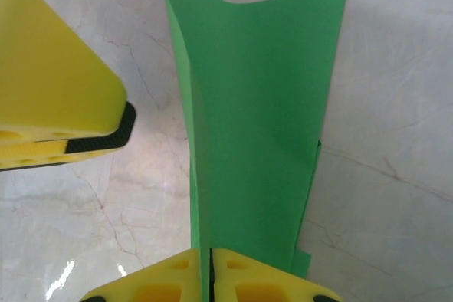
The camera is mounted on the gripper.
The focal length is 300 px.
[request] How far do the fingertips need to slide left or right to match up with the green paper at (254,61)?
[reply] Right: 0.020 m
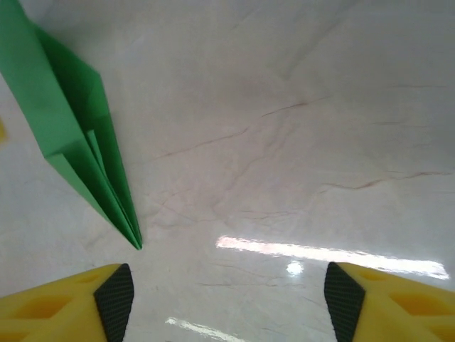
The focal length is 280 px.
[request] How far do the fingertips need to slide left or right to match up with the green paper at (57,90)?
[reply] Left: 0.128 m
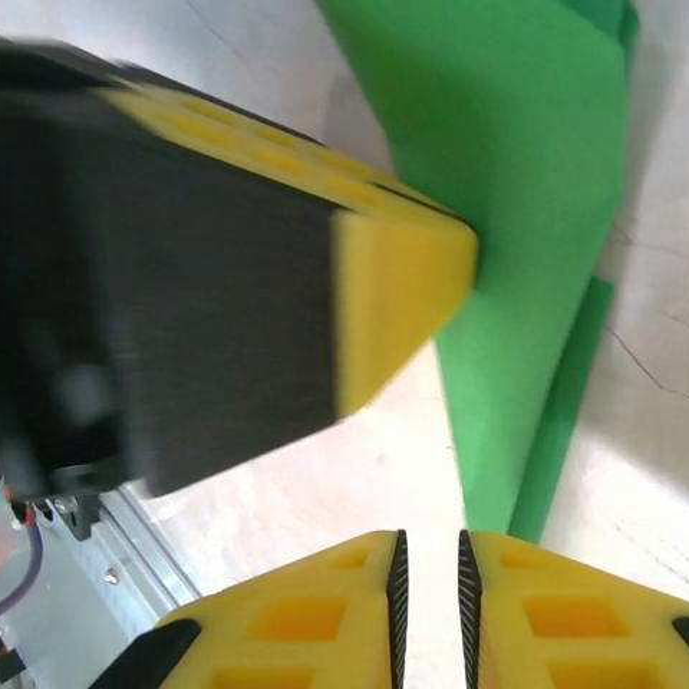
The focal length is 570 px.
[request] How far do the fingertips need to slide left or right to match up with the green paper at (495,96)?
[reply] Right: 0.011 m
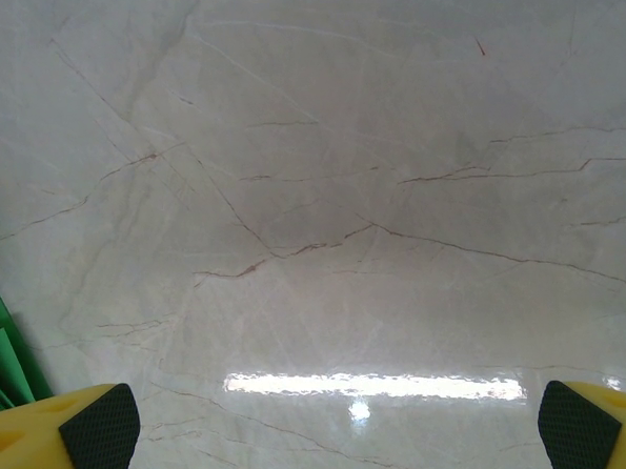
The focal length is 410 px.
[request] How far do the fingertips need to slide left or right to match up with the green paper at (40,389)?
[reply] Left: 0.132 m
